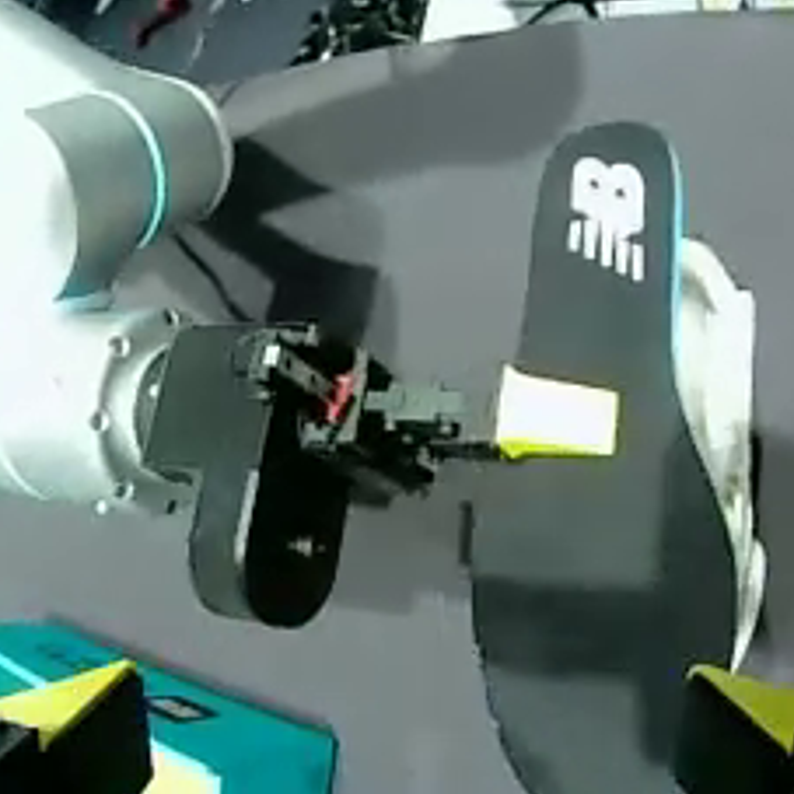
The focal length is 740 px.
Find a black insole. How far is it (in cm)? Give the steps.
Position in the image: (599, 554)
Endpoints: (484, 479), (708, 479)
Apparent size = 708 - 484 = 224 px
True size ≈ 7.6 cm
Distance = focal length × true size / apparent size = 740 × 7.6 / 224 = 25.1 cm
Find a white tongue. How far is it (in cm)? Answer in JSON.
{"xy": [708, 309], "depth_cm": 40.4}
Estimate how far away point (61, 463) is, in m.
0.30
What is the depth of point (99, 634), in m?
0.65
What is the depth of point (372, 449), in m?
0.27
